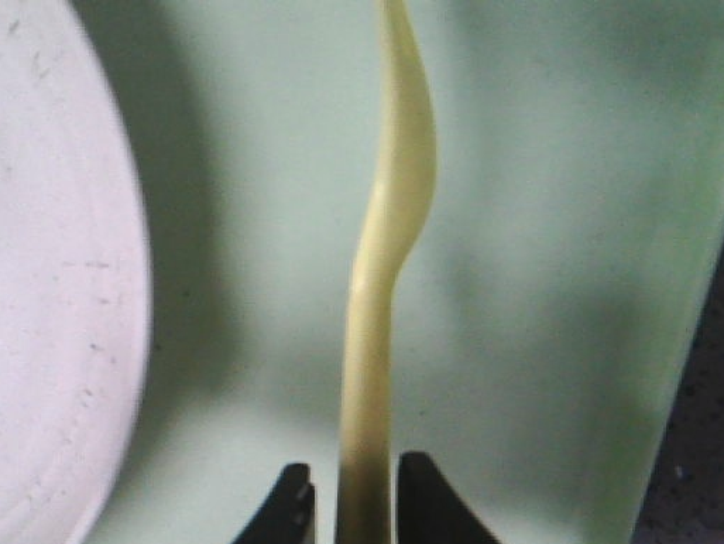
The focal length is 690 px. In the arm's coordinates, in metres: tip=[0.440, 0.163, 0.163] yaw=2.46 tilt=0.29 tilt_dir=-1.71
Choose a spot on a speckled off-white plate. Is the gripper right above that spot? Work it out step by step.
Speckled off-white plate: pixel (28, 279)
Where the gripper would land: (370, 513)
Gap right in the image: about -0.080 m
Gap up in the image: about 0.040 m
Image right, in the arm's axes = (cos(yaw), sin(yaw)) = (cos(2.46), sin(2.46)) = (-0.777, 0.630)
Image up, in the arm's axes = (-sin(yaw), cos(yaw)) = (-0.630, -0.777)
Move = gap right * image right + gap up * image up = -0.080 * (-0.777, 0.630) + 0.040 * (-0.630, -0.777) = (0.037, -0.081) m
New position = tip + move = (0.440, 0.163) + (0.037, -0.081) = (0.477, 0.082) m
Distance to move = sqrt(0.037^2 + (-0.081)^2) = 0.089 m
Lined up (within 0.02 m)? 0.089 >= 0.02, so no
